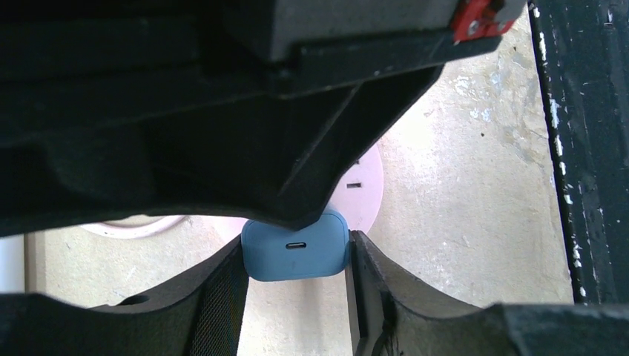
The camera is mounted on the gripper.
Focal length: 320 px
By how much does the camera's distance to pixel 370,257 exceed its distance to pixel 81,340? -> Approximately 6.5 centimetres.
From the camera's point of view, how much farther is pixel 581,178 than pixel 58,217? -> Approximately 16.7 centimetres.
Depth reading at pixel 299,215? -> Approximately 10.5 centimetres.
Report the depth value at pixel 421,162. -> Approximately 20.6 centimetres.
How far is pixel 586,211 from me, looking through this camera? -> Approximately 20.2 centimetres.
